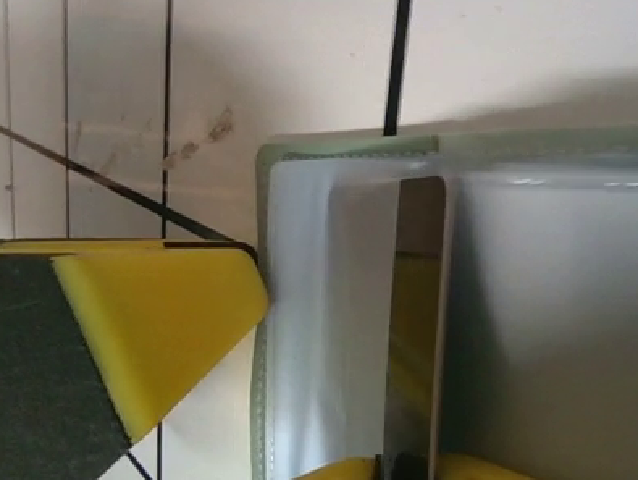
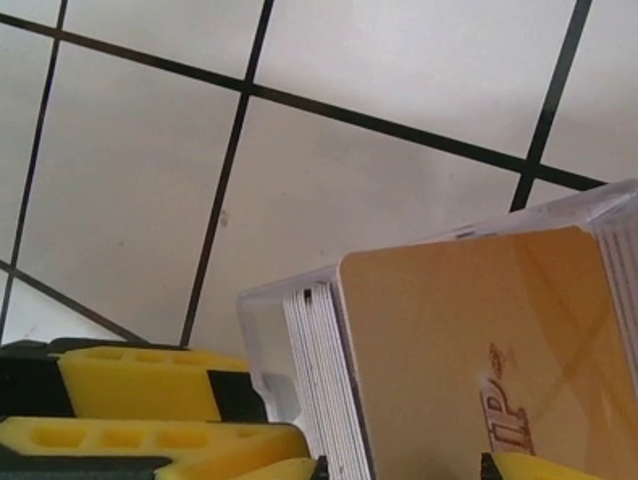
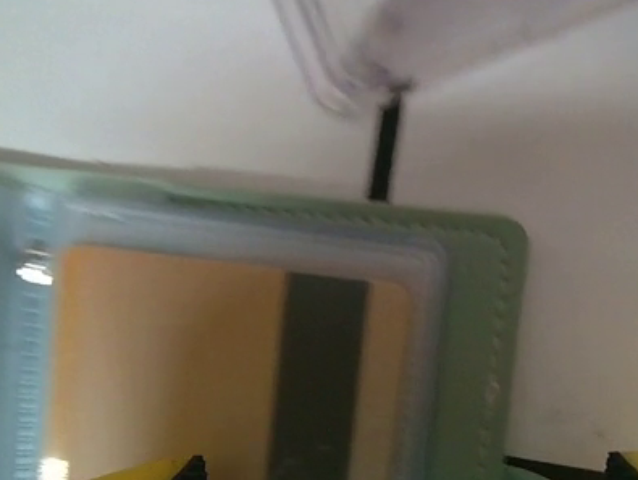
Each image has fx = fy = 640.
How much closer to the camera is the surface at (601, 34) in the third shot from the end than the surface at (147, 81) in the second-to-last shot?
15.8 centimeters
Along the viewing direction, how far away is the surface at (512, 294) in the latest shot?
around 9.7 centimeters
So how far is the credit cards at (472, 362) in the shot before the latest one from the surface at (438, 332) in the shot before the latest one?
around 0.8 centimeters
